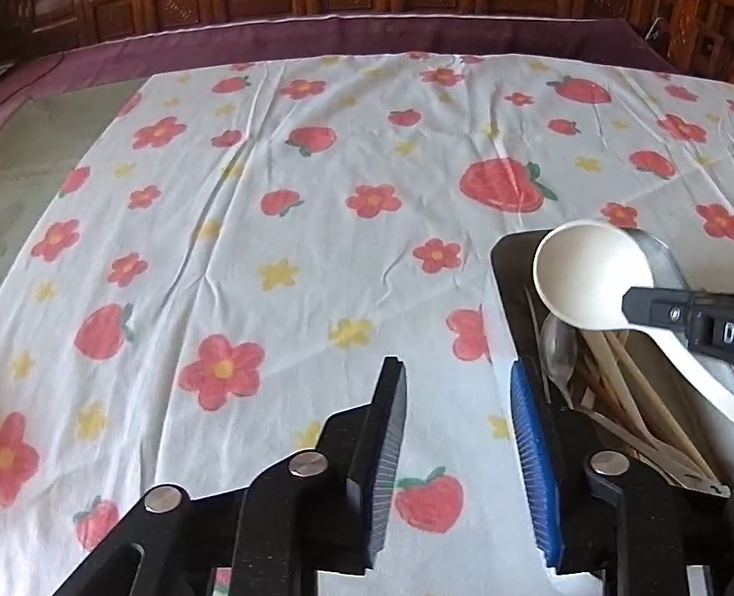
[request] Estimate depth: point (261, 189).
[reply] About 41.7 centimeters from the camera.
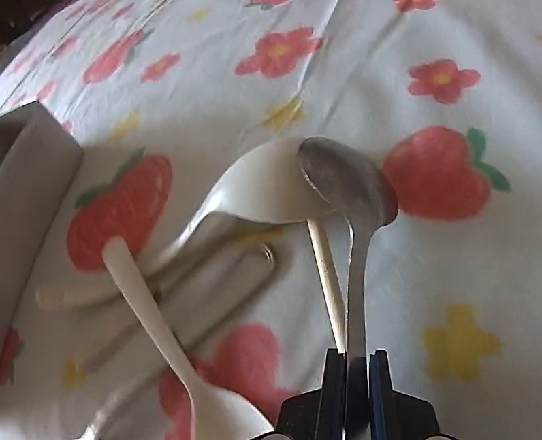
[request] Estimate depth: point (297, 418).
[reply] About 8.8 centimeters from the camera.
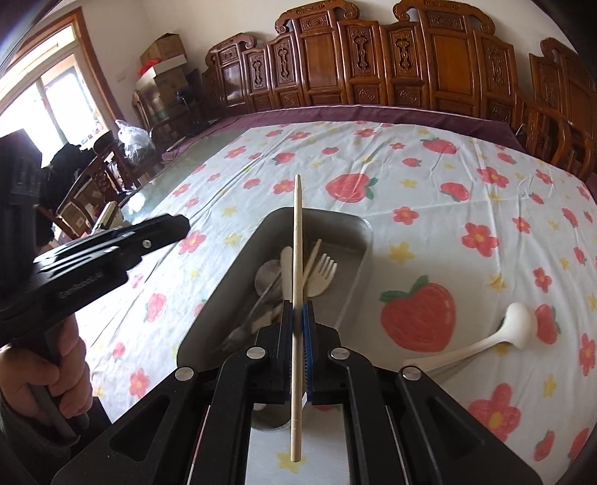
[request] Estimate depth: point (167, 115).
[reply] About 135.0 centimeters from the camera.
